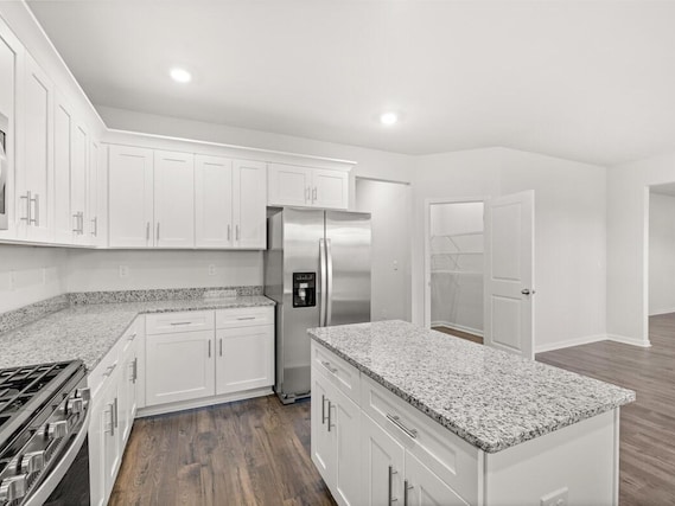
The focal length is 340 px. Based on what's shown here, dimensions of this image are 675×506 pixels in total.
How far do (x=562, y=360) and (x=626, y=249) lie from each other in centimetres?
224

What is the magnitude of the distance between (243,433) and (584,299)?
5182 millimetres

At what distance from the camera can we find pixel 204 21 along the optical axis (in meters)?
1.97

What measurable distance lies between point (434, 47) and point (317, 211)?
1.60 meters

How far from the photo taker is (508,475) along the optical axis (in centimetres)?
93

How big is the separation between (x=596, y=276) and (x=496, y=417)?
219 inches

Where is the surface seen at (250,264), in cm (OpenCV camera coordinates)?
(-96, 13, 370)

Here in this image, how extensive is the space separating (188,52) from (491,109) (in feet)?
8.76

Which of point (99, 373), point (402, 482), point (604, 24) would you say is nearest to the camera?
point (402, 482)

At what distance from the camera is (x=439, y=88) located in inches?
111

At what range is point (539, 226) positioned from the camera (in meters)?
4.73

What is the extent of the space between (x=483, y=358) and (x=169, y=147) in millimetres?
3030

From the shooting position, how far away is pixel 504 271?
412 centimetres

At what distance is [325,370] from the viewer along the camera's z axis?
1.86 m

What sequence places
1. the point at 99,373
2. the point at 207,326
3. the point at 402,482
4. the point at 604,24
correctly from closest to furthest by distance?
the point at 402,482, the point at 99,373, the point at 604,24, the point at 207,326

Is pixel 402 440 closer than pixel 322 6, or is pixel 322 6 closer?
pixel 402 440

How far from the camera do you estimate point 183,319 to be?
2.85 metres

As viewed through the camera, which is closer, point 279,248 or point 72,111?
point 72,111

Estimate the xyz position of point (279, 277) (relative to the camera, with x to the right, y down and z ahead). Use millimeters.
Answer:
(-556, 237, 3192)

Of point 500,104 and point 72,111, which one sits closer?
point 72,111

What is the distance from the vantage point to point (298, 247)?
3.16 m

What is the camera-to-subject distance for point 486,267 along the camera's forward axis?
445cm

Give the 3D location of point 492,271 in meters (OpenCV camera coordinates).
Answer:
(1.96, 0.24, 4.31)
